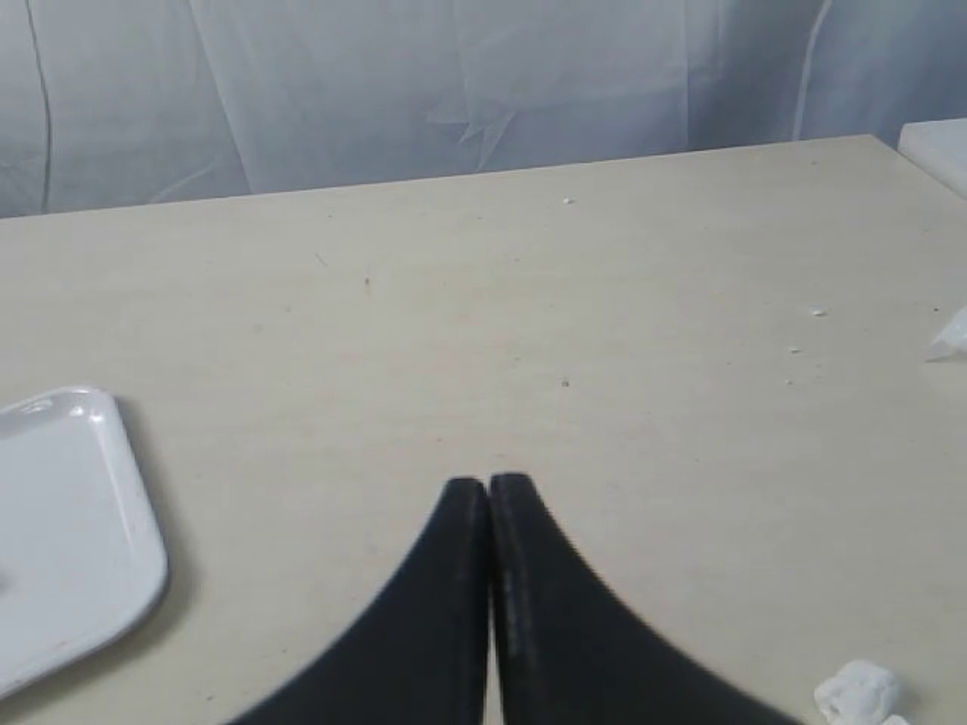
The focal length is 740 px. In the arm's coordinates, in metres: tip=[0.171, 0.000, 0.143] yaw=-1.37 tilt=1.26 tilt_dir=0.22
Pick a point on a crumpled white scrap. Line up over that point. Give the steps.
Crumpled white scrap: at (860, 694)
Spot straight below the gripper: below the image
Error right in the image ≈ 0.118 m
Error up in the image ≈ 0.046 m
Image right, in the arm's axes = (cos(yaw), sin(yaw)) = (cos(-1.37), sin(-1.37)) = (0.199, -0.980)
Image up, in the arm's axes = (-sin(yaw), cos(yaw)) = (0.980, 0.199)
Move = error right × image right + error up × image up = 0.118 × (0.199, -0.980) + 0.046 × (0.980, 0.199) = (0.069, -0.106) m
New position = tip + move = (0.171, 0.000) + (0.069, -0.106) = (0.240, -0.106) m
Distance to move = √(0.069² + (-0.106)²) = 0.126 m
Already lined up (within 0.02 m)? 0.126 ≥ 0.02, so no
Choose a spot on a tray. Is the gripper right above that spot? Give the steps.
Tray: at (91, 500)
Spot straight below the gripper: below the image
Error right in the image ≈ -0.199 m
Error up in the image ≈ 0.164 m
Image right, in the arm's axes = (cos(yaw), sin(yaw)) = (cos(-1.37), sin(-1.37)) = (0.199, -0.980)
Image up, in the arm's axes = (-sin(yaw), cos(yaw)) = (0.980, 0.199)
Move = error right × image right + error up × image up = -0.199 × (0.199, -0.980) + 0.164 × (0.980, 0.199) = (0.121, 0.228) m
New position = tip + move = (0.171, 0.000) + (0.121, 0.228) = (0.292, 0.228) m
Distance to move = √(0.121² + 0.228²) = 0.258 m
Lined up (within 0.02 m)? 0.258 ≥ 0.02, so no
